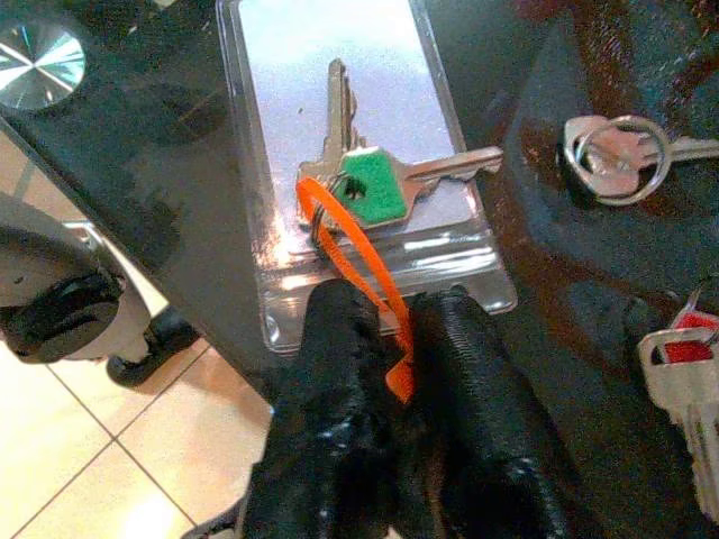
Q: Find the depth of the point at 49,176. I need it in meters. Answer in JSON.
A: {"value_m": 0.127}
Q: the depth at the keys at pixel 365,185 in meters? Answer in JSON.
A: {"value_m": 0.112}
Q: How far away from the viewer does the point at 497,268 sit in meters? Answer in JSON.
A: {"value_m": 0.118}
